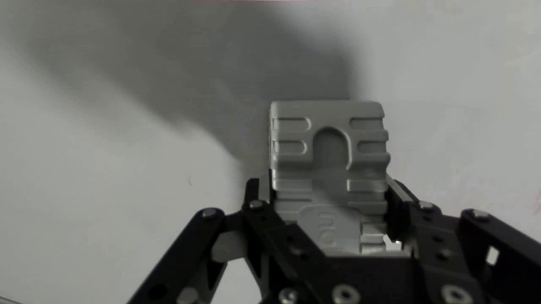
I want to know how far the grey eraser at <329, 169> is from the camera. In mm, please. 146
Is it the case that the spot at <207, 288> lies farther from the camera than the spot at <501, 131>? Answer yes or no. no
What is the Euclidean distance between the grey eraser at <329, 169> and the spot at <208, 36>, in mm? 93
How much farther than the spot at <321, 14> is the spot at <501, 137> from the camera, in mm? 27
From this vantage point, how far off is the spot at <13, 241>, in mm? 193
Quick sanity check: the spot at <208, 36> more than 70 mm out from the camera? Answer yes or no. yes
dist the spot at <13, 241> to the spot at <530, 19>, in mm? 328
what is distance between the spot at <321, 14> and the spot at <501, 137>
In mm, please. 132
